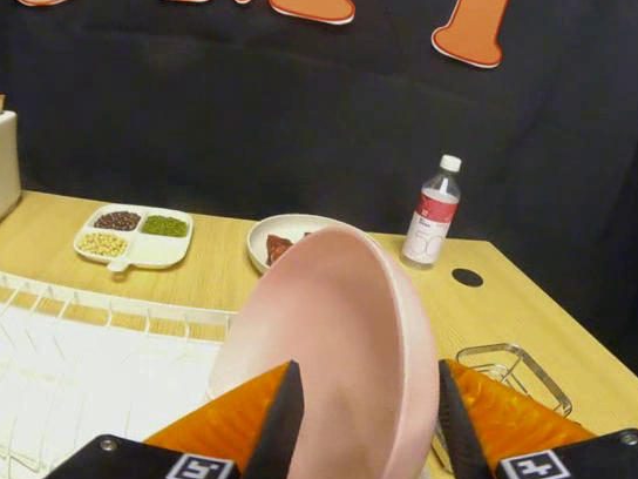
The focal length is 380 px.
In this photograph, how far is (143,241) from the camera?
484 millimetres

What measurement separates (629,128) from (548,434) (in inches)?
36.38

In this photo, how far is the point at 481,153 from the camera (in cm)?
67.3

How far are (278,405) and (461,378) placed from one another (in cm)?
6.4

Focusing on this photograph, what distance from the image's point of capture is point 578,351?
39.7cm

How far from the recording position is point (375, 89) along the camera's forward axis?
59.4 cm

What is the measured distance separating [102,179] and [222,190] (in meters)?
0.23

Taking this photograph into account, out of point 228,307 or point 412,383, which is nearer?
point 412,383

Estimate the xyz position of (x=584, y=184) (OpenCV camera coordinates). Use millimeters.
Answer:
(594, -132, 707)

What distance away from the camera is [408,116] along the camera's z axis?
624mm

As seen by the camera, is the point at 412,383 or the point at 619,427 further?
the point at 619,427

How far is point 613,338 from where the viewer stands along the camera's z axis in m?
0.74

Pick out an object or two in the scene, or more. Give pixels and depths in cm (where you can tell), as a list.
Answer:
- pink plate (338,359)
- small white bowl (279,236): 57.9 cm
- clear bottle (432,211)
- white divided dish (131,236): 48.2 cm
- light wooden table (543,337): 42.6 cm
- white wire dish rack (4,359)

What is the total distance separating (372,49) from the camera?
55.7 centimetres

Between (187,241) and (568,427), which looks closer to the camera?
(568,427)

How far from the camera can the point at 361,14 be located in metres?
0.52

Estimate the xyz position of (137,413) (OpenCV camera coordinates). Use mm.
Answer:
(-140, 152, 238)

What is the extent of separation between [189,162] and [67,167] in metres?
0.25
